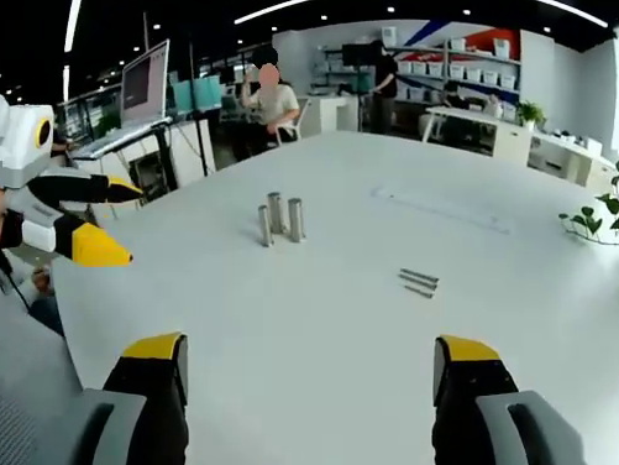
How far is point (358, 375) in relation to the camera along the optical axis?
0.712ft

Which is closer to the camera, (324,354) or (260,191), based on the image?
(324,354)

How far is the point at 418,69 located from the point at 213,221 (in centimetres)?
465.5

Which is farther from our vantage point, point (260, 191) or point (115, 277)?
point (260, 191)

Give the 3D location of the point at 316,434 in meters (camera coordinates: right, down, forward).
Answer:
(0.008, 0.164, 0.166)

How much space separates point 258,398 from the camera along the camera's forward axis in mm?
197

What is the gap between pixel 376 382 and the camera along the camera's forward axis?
8.18 inches

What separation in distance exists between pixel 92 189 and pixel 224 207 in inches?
15.16

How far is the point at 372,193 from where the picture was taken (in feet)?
2.070

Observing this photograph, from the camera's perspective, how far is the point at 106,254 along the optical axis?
151mm

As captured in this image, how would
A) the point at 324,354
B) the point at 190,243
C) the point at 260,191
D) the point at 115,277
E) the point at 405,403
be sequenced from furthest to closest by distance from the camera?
the point at 260,191 > the point at 190,243 > the point at 115,277 > the point at 324,354 > the point at 405,403

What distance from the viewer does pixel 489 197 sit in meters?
0.595

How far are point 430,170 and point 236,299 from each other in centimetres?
77.8

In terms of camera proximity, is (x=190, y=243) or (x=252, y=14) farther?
(x=252, y=14)

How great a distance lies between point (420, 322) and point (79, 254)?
0.335 metres

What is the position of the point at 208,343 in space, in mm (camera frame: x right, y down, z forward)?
(-109, 122, 252)

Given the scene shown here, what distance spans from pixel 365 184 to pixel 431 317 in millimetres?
469

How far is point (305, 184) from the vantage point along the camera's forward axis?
704 millimetres

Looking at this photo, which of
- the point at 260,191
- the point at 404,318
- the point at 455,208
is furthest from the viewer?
the point at 260,191

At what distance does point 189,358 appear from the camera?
0.231 m

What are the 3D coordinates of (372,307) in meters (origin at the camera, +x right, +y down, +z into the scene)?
(0.075, 0.089, 0.297)

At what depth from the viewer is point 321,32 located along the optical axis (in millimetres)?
4171

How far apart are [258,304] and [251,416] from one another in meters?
0.147
